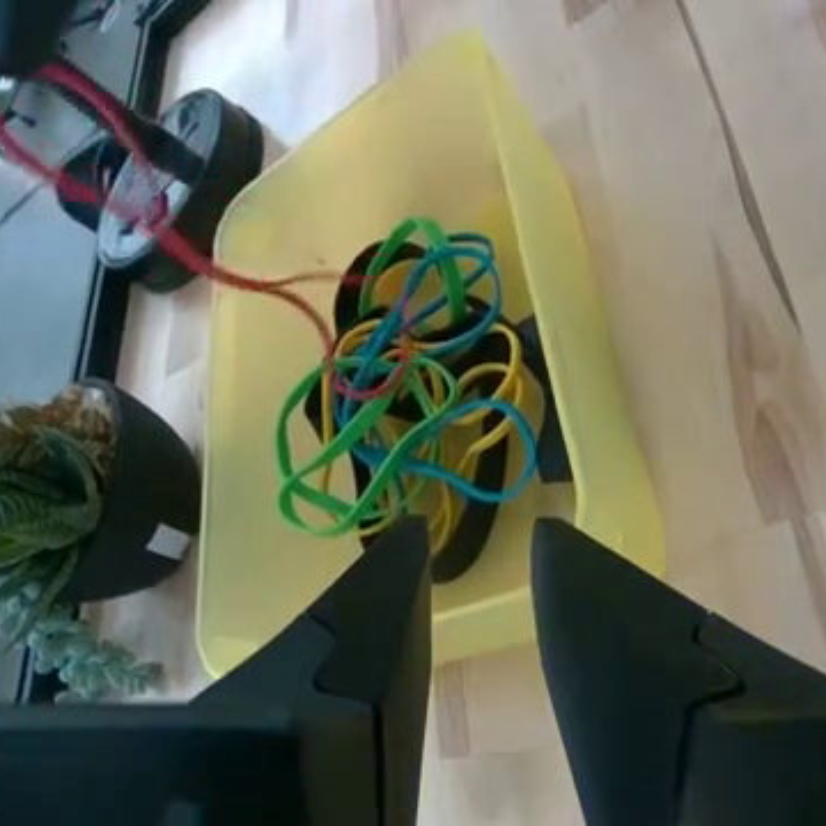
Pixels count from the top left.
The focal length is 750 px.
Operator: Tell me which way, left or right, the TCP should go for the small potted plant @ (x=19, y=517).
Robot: Left
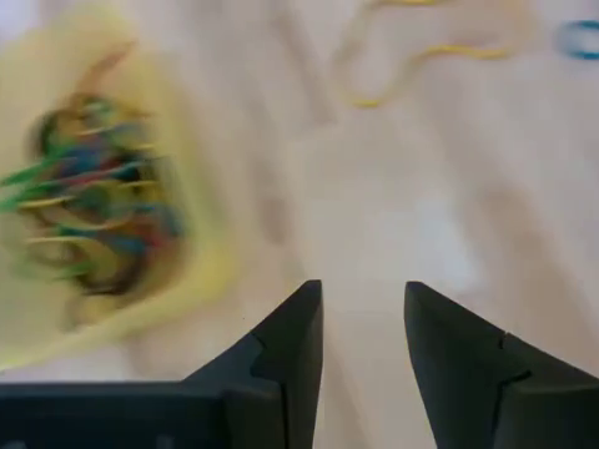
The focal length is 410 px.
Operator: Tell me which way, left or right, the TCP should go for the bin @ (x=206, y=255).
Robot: Left
